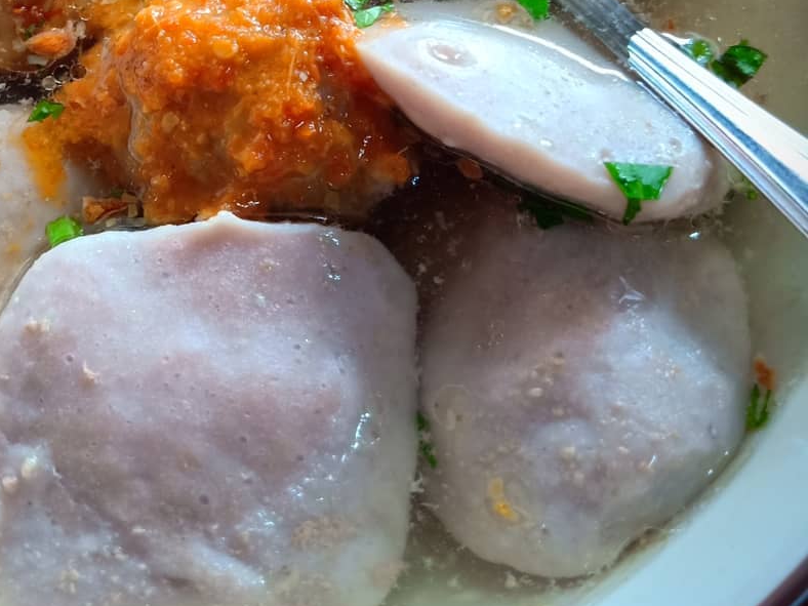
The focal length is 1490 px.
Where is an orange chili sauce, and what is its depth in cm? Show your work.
Position in the image: (224, 98)
Edges: (64, 85), (409, 134)
Apparent size = √((409 − 64)² + (134 − 85)²) = 348 px
Real size ≈ 4.5 cm
Distance = focal length × real size ÷ apparent size = 1490 × 4.5 ÷ 348 = 19.3 cm
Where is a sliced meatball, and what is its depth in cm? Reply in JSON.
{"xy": [195, 434], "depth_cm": 18.1}
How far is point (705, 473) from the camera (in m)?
0.184
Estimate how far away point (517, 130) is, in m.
0.179
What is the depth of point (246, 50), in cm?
18.7
